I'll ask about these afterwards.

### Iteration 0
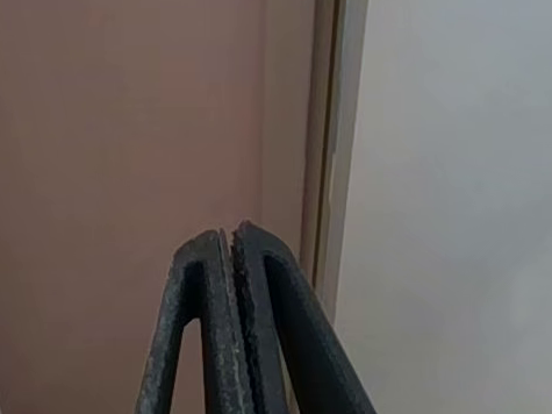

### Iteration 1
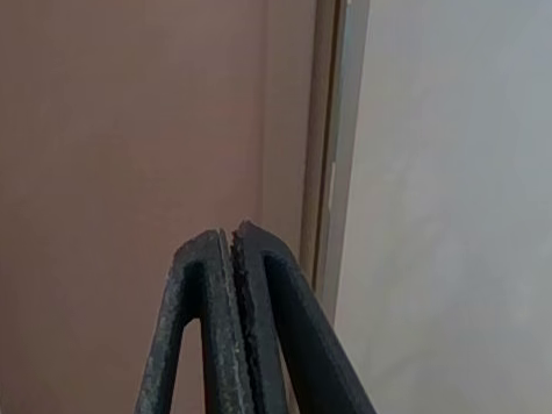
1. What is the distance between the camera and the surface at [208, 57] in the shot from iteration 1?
Roughly 59.0 centimeters
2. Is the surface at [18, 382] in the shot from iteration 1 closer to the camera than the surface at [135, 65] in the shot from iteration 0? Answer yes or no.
No
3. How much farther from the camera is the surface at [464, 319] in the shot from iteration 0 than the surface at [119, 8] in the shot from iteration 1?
8.9 centimeters
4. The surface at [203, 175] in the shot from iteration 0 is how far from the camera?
Roughly 64.3 centimeters
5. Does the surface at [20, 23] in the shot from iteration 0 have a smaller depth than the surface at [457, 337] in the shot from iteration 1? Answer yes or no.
Yes
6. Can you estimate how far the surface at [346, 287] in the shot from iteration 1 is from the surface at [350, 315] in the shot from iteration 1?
Roughly 3.1 centimeters
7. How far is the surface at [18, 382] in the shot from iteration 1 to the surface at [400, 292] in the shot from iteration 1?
Roughly 40.3 centimeters
